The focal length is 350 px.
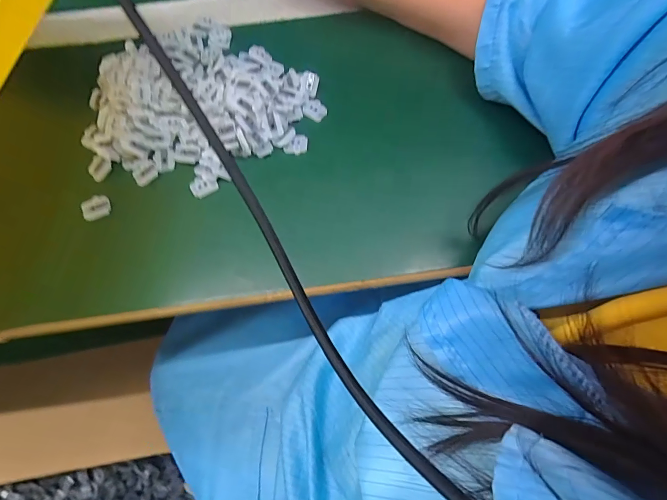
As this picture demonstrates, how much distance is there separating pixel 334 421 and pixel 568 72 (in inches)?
12.55

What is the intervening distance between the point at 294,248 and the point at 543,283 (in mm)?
441

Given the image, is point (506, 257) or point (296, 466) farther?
point (296, 466)

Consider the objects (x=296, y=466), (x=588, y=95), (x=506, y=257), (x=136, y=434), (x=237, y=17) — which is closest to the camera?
(x=506, y=257)

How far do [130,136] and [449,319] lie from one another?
30.6 centimetres

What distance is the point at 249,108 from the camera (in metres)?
0.30

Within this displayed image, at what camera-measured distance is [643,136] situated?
0.499 ft

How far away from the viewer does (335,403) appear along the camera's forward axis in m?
0.30

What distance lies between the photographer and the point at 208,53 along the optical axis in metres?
0.35

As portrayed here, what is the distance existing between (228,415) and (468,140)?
1.328ft

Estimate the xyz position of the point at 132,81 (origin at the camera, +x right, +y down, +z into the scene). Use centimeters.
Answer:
(-19.0, -15.9, 32.9)

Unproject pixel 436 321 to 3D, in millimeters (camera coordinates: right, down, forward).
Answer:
(50, 35, 170)

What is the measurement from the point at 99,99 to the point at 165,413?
1.105 ft

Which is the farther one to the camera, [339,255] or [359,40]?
[339,255]

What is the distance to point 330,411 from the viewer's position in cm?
29.9

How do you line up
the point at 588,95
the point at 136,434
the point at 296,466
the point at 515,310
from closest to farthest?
the point at 515,310 < the point at 588,95 < the point at 296,466 < the point at 136,434

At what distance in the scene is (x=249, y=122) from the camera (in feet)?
1.01

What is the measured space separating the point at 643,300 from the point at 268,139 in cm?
27.6

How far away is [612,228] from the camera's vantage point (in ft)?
0.52

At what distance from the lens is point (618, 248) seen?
156mm

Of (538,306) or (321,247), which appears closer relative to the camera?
(538,306)

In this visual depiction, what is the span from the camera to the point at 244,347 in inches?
15.86

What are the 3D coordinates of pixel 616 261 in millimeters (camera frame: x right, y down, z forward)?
(125, 5, 153)
